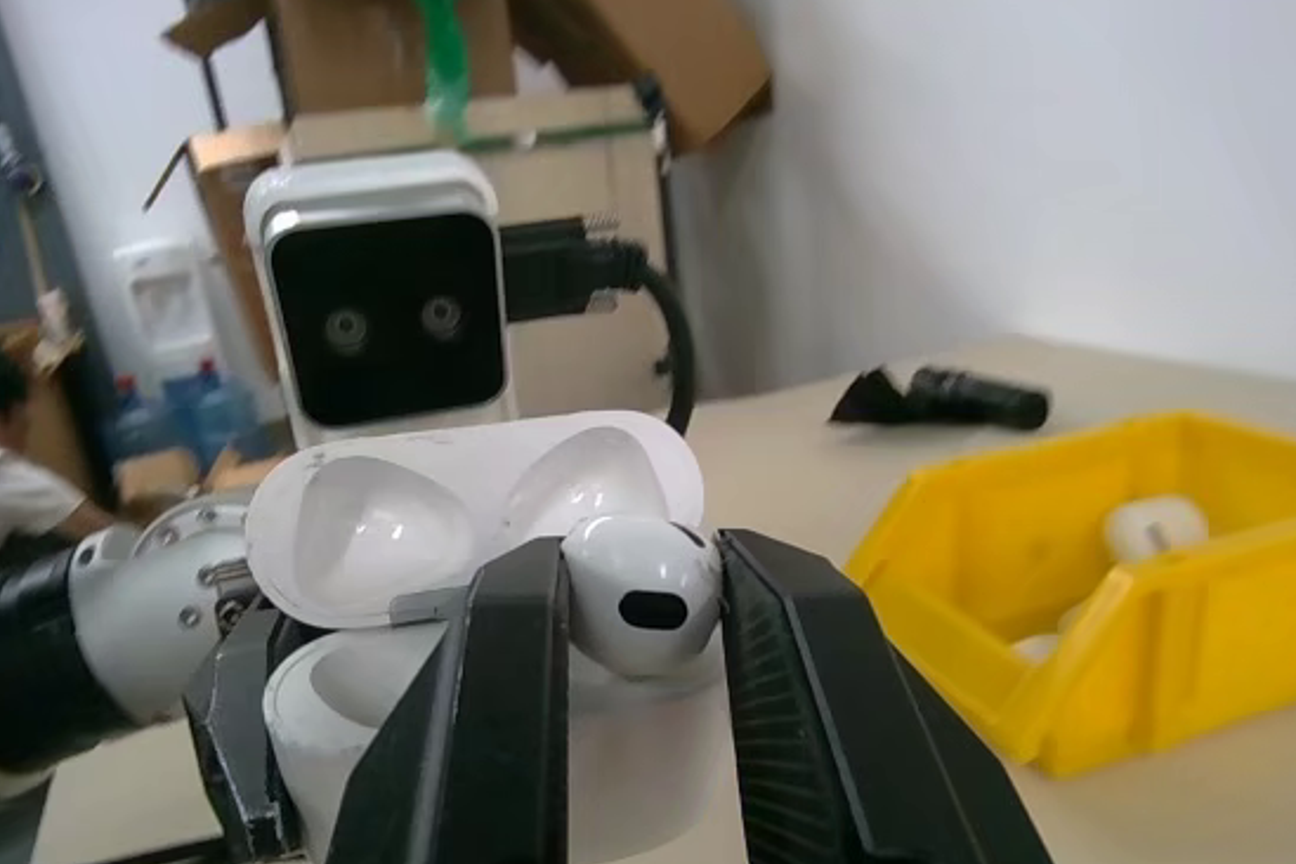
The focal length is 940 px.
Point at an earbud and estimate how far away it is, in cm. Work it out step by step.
Location: (643, 574)
Edges: (642, 518), (642, 678)
Span in pixels = 678 − 518 = 160 px
Real span ≈ 1.7 cm
Distance = focal length × real span ÷ span in pixels = 940 × 1.7 ÷ 160 = 10.0 cm
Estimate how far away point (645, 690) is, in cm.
10.0
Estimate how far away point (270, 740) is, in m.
0.11
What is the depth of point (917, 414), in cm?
71.3
